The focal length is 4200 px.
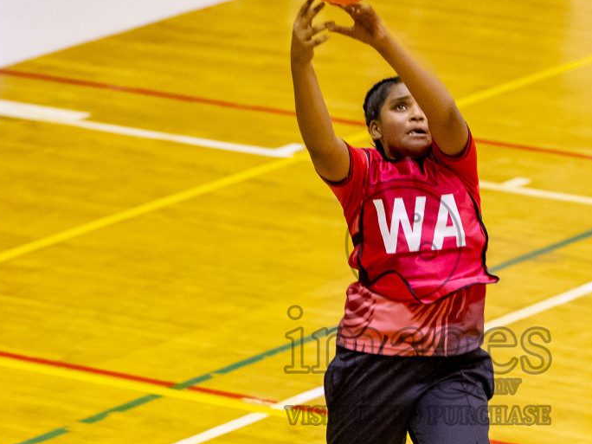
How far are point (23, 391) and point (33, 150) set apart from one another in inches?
288

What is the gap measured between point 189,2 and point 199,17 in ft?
3.37

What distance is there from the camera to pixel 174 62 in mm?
30280

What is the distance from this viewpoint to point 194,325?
20643 millimetres

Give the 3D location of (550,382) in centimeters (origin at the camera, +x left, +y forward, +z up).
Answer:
(-116, 1920, -74)

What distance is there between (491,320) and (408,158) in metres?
8.07

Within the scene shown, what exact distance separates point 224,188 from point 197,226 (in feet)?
4.24

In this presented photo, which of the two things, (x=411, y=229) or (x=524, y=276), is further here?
(x=524, y=276)

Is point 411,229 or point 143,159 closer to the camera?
point 411,229

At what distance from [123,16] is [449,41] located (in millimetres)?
2989

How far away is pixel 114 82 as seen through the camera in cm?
2926

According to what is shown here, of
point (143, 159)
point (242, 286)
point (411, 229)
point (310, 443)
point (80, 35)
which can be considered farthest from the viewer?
point (80, 35)

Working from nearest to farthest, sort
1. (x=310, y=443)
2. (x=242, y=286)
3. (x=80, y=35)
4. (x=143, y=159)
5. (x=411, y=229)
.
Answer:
(x=411, y=229)
(x=310, y=443)
(x=242, y=286)
(x=143, y=159)
(x=80, y=35)

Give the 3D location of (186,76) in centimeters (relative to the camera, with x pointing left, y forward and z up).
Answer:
(77, 2954, 102)

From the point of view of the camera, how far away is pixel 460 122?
12170mm

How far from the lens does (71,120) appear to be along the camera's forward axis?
89.9ft

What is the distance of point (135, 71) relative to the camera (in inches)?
1174

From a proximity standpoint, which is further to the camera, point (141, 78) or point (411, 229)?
point (141, 78)

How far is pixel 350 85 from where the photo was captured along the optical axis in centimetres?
2891

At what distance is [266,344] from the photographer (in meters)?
20.2

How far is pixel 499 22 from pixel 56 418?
1434 cm

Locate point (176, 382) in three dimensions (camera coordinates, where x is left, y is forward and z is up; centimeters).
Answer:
(55, 1922, -74)

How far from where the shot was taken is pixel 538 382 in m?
19.2
